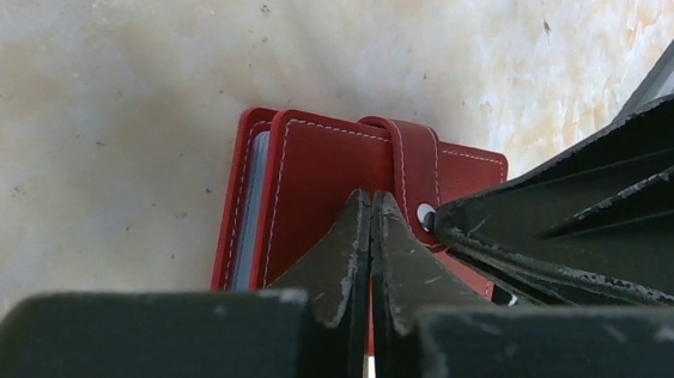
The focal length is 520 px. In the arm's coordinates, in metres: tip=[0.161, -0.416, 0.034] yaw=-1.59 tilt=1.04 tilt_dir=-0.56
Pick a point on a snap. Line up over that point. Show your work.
Snap: pixel (426, 214)
Going straight down, the gripper lands at: (321, 193)
Gap right in the picture ≈ 0.020 m
Gap up in the picture ≈ -0.005 m
Picture right, in the arm's axes = (cos(yaw), sin(yaw)) = (cos(-1.59), sin(-1.59)) = (-0.019, -1.000)
Picture up, in the arm's axes = (-sin(yaw), cos(yaw)) = (1.000, -0.019)
Move = gap right × picture right + gap up × picture up = 0.020 × (-0.019, -1.000) + (-0.005) × (1.000, -0.019) = (-0.005, -0.020) m
Goal = tip + move = (0.161, -0.416) + (-0.005, -0.020) = (0.156, -0.436) m
Distance to move = √((-0.005)² + (-0.020)²) = 0.021 m
Lined up to begin with (within 0.02 m)? 0.021 ≥ 0.02, so no
